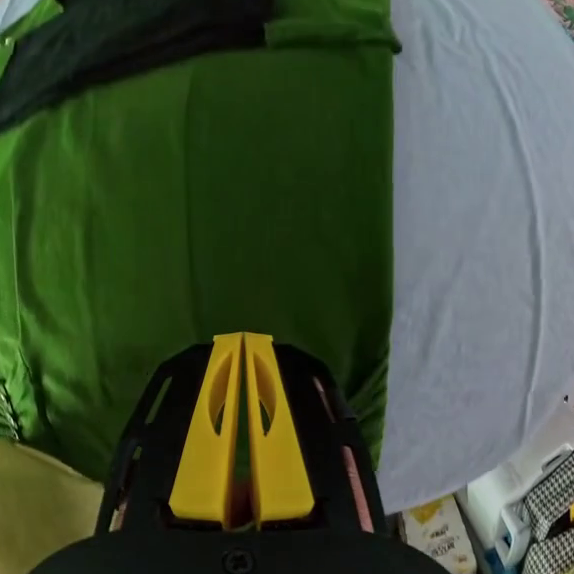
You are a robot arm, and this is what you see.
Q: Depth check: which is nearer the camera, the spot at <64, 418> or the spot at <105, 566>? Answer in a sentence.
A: Looking at the spot at <64, 418> and the spot at <105, 566>, what sits nearer the lens is the spot at <105, 566>.
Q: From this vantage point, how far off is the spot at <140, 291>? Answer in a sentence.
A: The camera sees the spot at <140, 291> at a depth of 21.8 cm.
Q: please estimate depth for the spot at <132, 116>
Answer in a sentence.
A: The spot at <132, 116> appears at a camera distance of 20.8 cm.
